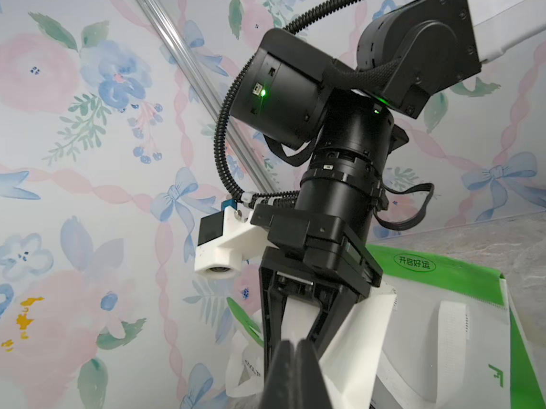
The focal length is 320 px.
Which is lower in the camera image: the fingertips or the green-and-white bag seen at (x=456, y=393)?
The green-and-white bag seen at (x=456, y=393) is lower in the camera image.
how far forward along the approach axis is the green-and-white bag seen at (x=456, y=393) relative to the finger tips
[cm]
12.9 cm more.
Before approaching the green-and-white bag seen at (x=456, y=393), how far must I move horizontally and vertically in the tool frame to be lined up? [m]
Shift 0.161 m right and 0.241 m down.
